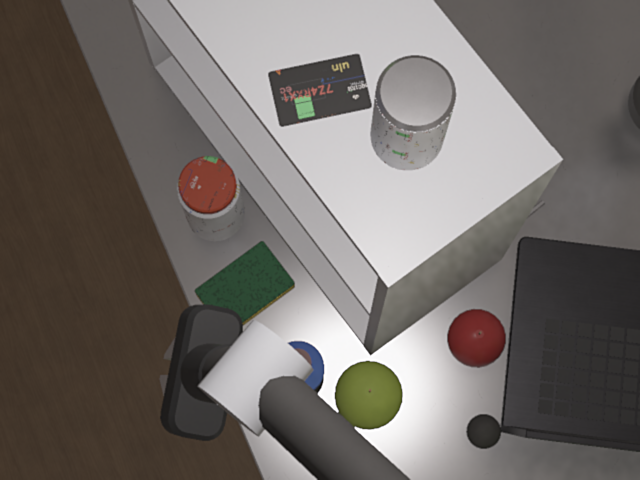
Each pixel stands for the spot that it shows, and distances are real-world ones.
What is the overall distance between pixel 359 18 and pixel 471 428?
531mm

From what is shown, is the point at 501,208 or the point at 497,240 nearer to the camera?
the point at 501,208

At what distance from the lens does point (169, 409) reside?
1.150 m

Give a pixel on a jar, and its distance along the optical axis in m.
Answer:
(211, 198), 1.514 m

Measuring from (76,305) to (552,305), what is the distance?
47.98 inches

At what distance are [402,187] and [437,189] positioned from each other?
0.102 feet

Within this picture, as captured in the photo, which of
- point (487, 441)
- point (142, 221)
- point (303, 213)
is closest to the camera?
point (303, 213)

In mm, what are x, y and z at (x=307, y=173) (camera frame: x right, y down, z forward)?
(-11, -59, 1228)

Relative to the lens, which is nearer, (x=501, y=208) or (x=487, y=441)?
(x=501, y=208)

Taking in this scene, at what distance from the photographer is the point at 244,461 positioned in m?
2.524

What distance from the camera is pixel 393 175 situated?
1228 mm

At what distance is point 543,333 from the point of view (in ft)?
5.275

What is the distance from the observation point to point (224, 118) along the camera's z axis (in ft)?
4.763

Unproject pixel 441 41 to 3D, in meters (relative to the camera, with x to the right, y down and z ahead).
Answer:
(0.111, -0.181, 1.257)

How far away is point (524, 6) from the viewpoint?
1.713 metres

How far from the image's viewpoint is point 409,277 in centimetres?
124.1

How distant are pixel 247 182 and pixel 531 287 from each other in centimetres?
35.9

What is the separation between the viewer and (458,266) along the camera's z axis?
1.414 meters

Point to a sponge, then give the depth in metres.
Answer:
[248, 283], 1.608 metres
